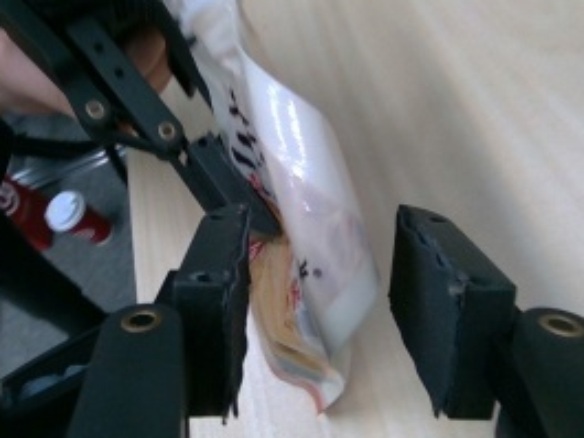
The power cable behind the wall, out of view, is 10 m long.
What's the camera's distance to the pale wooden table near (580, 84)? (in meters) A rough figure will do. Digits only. 0.22
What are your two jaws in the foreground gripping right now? They look open and aren't gripping anything, though a plastic package is between them.
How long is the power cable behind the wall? 10 m
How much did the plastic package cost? I can't tell its price.
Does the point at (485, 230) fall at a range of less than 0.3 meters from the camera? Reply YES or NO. YES
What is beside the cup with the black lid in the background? The cup's lid is white, not black, and there is another red object beside it.
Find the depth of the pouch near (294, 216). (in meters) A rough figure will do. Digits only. 0.12
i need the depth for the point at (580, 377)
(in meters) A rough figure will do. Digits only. 0.06
